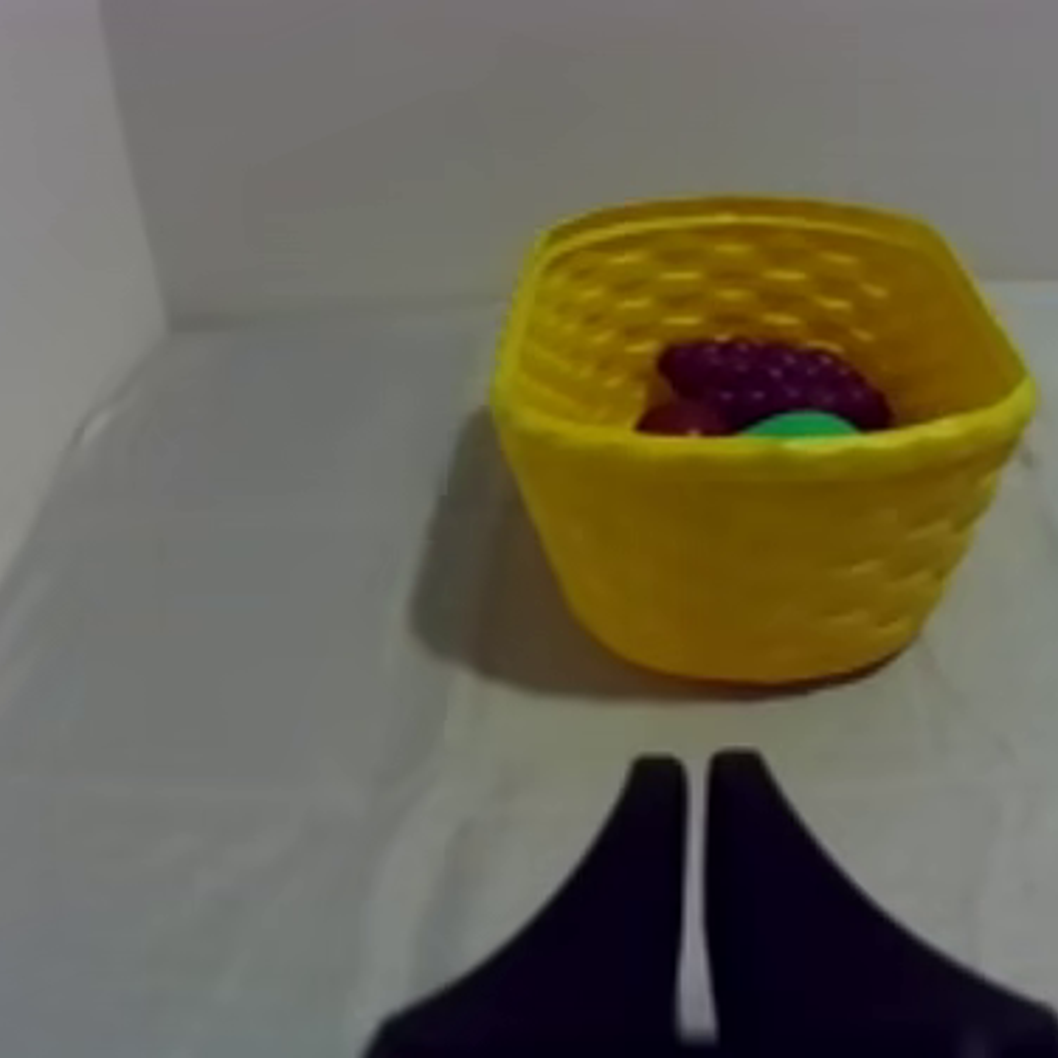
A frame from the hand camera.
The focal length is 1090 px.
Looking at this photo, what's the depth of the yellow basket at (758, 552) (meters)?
0.348 meters.
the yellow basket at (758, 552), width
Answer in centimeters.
16.6 centimeters.
